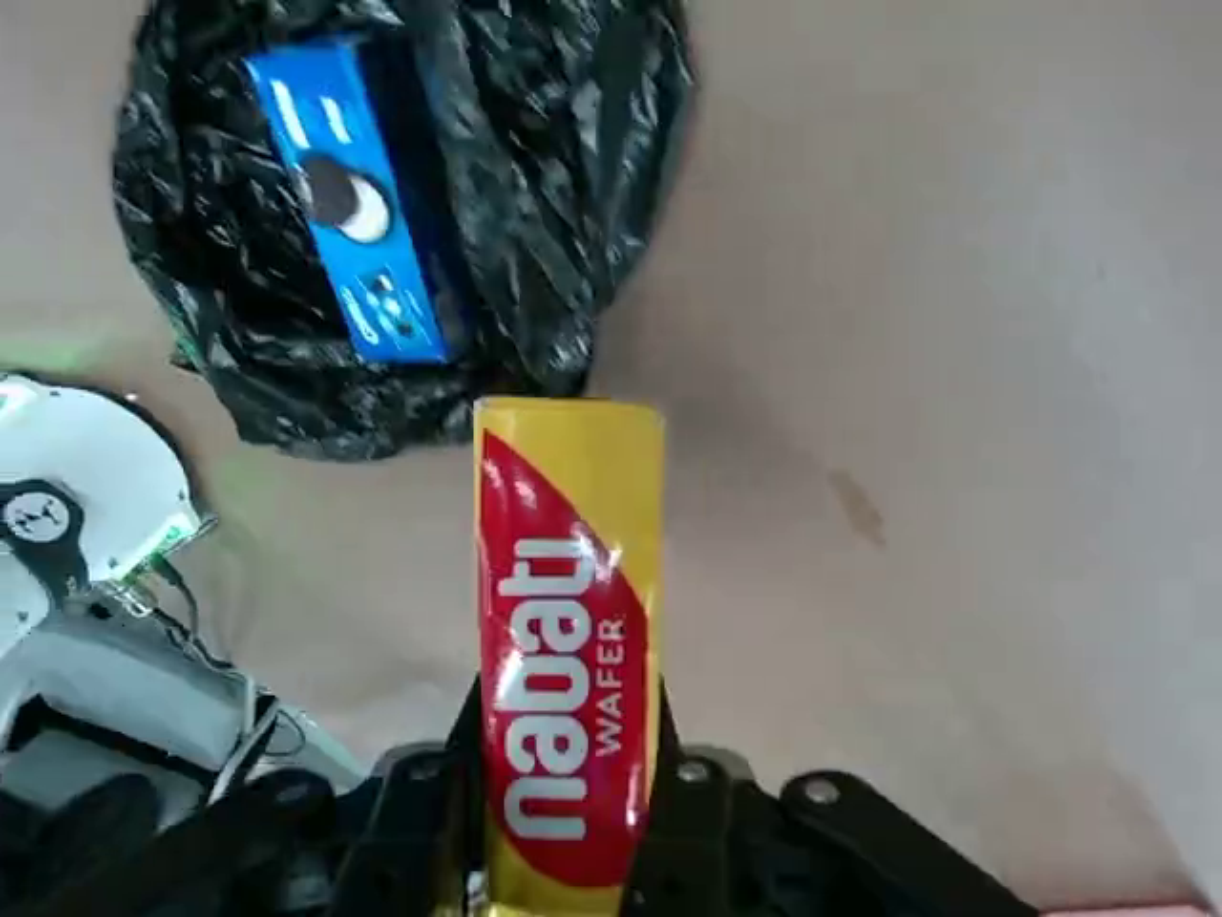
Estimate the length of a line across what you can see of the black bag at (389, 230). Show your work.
Real size ≈ 31.0 cm
Opposite edges: (123, 230), (652, 230)
Size in pixels = 652 - 123 = 529 px
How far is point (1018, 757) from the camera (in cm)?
68.0
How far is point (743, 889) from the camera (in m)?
0.10
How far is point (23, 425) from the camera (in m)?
0.58
